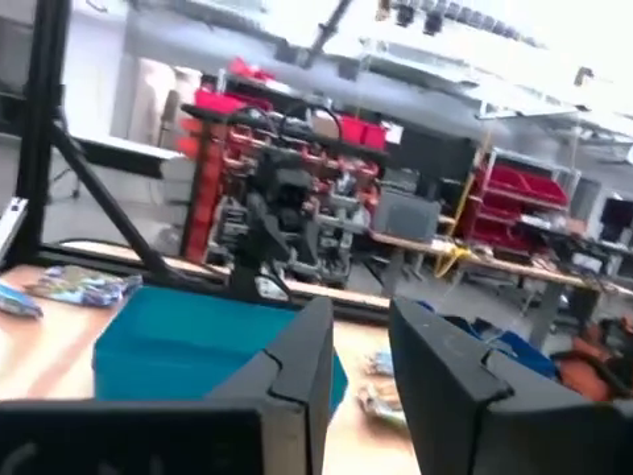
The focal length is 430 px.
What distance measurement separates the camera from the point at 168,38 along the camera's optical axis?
4304 millimetres

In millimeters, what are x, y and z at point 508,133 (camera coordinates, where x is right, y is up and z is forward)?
(2112, 1139, 4674)

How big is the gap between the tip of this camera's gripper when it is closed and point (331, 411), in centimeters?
36.4

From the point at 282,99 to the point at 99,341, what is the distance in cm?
317.1

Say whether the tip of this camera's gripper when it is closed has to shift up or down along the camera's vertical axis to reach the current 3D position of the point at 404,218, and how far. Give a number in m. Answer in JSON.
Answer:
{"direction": "up", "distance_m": 0.128}

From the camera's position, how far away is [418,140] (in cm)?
439.8

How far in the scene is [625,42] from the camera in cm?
368.7

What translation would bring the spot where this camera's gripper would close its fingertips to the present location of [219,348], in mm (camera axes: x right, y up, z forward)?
(-140, -128, 457)

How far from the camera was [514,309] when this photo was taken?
377.0 cm

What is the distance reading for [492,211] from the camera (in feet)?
13.599

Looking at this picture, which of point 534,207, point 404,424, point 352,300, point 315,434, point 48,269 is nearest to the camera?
point 315,434

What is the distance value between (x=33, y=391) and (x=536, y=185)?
450.2cm

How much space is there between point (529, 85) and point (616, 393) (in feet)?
10.689

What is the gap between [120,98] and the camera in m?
4.382

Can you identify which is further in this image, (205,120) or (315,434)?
(205,120)

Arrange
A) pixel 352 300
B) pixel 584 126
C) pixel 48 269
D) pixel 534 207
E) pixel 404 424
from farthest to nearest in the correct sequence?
1. pixel 584 126
2. pixel 534 207
3. pixel 352 300
4. pixel 48 269
5. pixel 404 424

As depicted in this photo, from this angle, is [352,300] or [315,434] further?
[352,300]

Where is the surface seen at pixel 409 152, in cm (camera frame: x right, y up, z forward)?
(95.7, 87.4, 439.6)

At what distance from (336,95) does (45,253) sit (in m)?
4.158

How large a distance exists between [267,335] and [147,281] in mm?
265

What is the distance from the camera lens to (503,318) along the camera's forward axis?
3675mm

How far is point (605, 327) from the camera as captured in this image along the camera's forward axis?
8.511 feet

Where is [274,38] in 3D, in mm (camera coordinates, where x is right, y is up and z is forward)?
(-425, 2032, 4377)

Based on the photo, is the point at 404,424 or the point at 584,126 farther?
the point at 584,126

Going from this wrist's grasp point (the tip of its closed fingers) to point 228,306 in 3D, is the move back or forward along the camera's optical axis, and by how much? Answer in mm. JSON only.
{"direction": "forward", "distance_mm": 458}

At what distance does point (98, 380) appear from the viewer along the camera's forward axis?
387 mm

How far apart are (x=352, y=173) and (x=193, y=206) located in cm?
101.4
